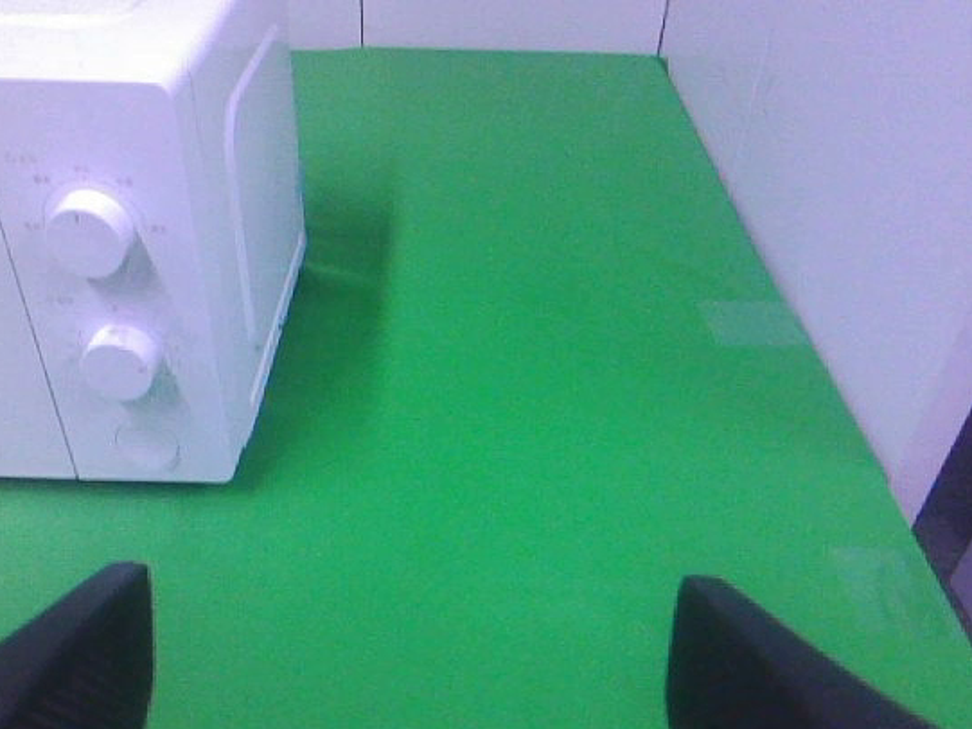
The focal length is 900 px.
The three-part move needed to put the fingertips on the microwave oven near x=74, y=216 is 0.15 metres to the left, 0.00 metres up and 0.31 metres forward.
